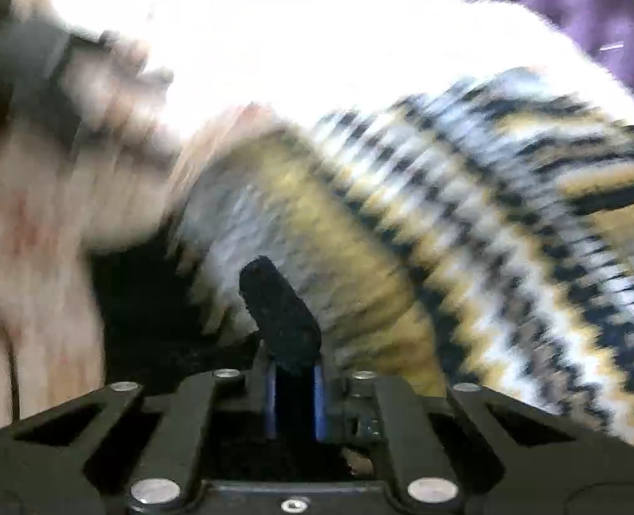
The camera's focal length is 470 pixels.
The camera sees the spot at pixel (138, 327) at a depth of 25 centimeters.
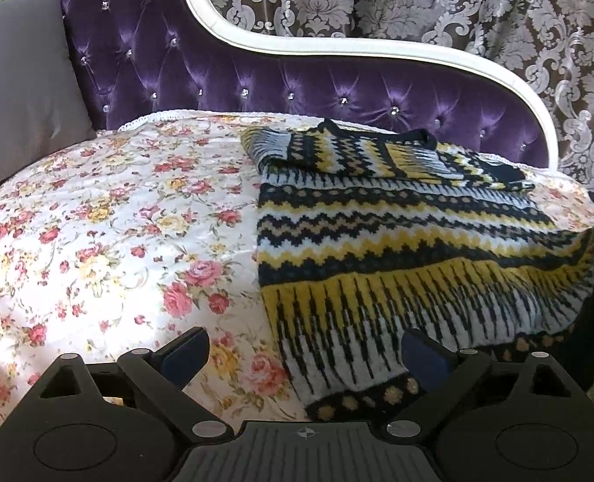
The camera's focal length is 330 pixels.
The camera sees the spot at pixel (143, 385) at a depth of 7 centimeters.
